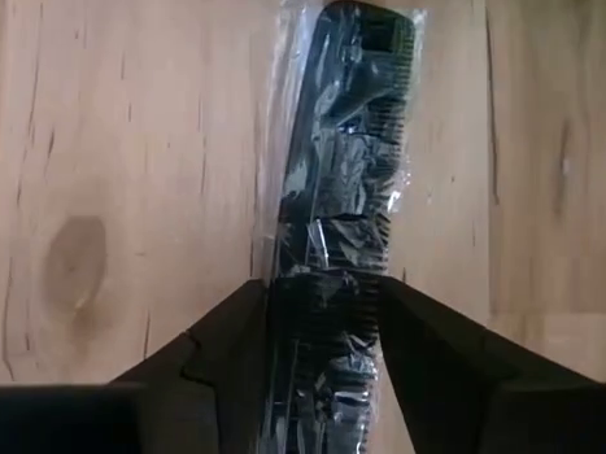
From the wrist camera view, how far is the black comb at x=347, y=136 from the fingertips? It's 4.1 centimeters.
